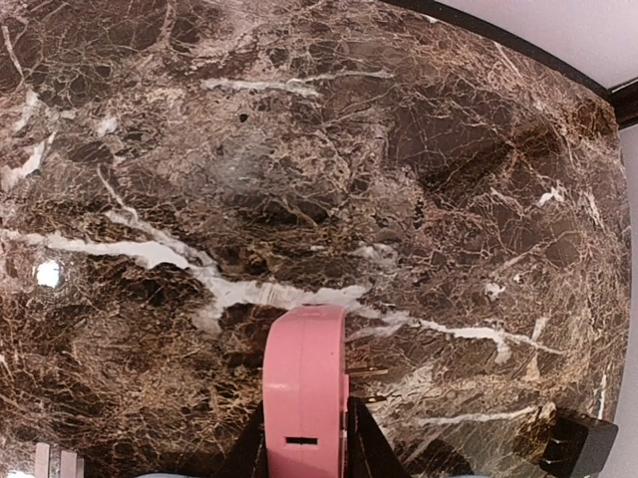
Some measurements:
> What is the depth value of the spot at (124, 320), in inches? Use a full sentence.
The distance between the lens and the spot at (124, 320) is 4.2 inches.
> From where this photo was taken, how far away is the spot at (257, 243), in inches? Use a full sentence.
The spot at (257, 243) lies at roughly 4.7 inches from the camera.
> Not the pixel distance, the real one: how far is the spot at (566, 233) from the spot at (132, 189), in inches? Use a full sentence.
The vector from the spot at (566, 233) to the spot at (132, 189) has a length of 8.5 inches.
> What depth would a depth sensor at the camera report for the spot at (132, 189), in inches? Use a full sentence.
The distance from the camera to the spot at (132, 189) comes out to 4.4 inches.
> Give me the range from the camera to the spot at (375, 403). Use inches. Use a full sentence.
The spot at (375, 403) has a depth from the camera of 4.9 inches.
> Next: the spot at (566, 233) or the spot at (452, 317), which is closer to the camera? Use a full sentence.
Comparing the spot at (566, 233) and the spot at (452, 317), the smaller distance from the camera belongs to the spot at (452, 317).
> In three-dimensional space, how far apart are the spot at (375, 403) and the spot at (258, 141), in inches? Use a full sentence.
The straight-line distance between the spot at (375, 403) and the spot at (258, 141) is 4.4 inches.
> Depth of the spot at (258, 141) from the viewer, in inches? Use a full sentence.
The estimated depth of the spot at (258, 141) from the camera is 4.9 inches.
